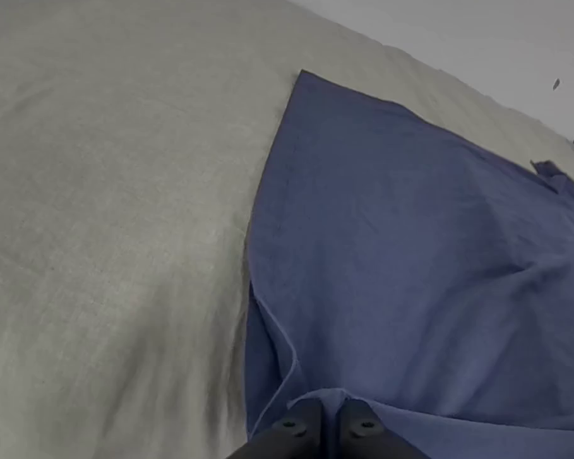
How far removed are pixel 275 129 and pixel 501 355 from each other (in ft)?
0.888

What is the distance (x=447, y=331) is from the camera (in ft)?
0.710

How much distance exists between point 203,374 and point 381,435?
104 mm

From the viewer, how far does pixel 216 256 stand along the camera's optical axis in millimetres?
209

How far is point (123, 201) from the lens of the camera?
0.215 meters

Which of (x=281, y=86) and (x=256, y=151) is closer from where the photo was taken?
(x=256, y=151)

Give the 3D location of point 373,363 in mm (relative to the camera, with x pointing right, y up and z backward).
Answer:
(48, -76, -188)

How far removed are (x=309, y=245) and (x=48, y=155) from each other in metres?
0.198

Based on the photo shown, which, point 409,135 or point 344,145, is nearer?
point 344,145

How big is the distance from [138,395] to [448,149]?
0.427 m

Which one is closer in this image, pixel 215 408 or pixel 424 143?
pixel 215 408

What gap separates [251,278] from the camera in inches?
7.94

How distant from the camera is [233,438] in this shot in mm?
142

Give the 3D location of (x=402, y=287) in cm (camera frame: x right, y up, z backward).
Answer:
(7.9, -4.0, -23.4)

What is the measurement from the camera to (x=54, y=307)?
0.155 m

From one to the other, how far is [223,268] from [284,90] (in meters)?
0.271

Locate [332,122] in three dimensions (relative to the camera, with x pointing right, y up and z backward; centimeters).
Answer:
(4.7, 11.5, -36.9)

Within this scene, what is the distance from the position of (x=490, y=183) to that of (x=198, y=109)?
1.142 feet

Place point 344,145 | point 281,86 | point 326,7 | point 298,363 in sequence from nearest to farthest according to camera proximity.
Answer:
1. point 298,363
2. point 344,145
3. point 281,86
4. point 326,7

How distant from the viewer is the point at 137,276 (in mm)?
183

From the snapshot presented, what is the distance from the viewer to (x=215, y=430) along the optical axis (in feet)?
0.467

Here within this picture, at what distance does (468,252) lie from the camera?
0.925ft

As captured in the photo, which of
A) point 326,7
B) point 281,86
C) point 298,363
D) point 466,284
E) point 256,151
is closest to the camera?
point 298,363
